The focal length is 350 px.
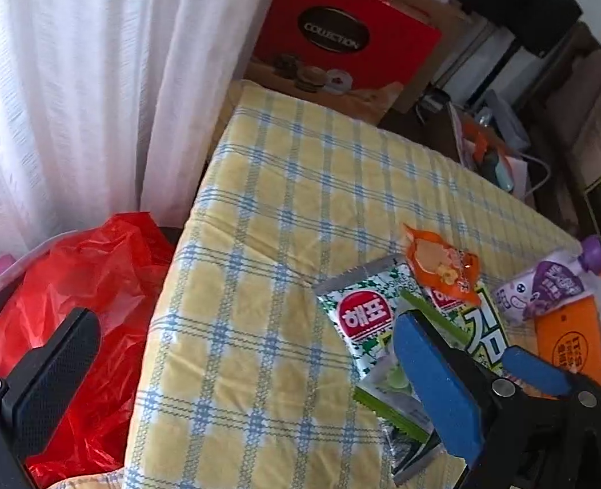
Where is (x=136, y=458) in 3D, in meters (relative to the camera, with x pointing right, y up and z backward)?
(-0.078, -0.113, -0.143)

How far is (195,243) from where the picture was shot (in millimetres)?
212

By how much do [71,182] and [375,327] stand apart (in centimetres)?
29.7

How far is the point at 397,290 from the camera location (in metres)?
0.232

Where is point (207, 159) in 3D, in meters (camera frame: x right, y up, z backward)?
(-0.085, 0.078, -0.311)

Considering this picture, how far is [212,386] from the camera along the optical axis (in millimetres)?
175

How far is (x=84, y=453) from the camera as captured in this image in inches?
8.10

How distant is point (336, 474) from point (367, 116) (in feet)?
1.939

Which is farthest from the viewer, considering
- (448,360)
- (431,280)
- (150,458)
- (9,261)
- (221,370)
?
(9,261)

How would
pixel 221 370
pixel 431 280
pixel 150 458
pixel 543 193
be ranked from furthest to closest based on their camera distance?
pixel 543 193
pixel 431 280
pixel 221 370
pixel 150 458

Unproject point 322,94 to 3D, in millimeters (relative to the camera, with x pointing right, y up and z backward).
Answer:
(45, 262, -582)

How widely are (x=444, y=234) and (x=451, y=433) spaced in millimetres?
249

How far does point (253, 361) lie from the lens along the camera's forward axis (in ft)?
0.620

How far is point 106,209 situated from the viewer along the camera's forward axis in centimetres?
33.8

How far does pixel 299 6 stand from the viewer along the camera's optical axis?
1.430ft

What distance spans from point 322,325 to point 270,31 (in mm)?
461

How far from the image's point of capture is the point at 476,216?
339 mm

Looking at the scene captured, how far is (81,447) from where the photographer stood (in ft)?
0.679

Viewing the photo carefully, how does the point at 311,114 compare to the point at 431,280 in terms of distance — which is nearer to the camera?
the point at 431,280

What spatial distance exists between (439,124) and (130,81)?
678 millimetres

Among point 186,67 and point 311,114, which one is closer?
point 186,67

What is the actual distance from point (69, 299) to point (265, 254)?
167 mm

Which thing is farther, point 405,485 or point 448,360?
point 405,485
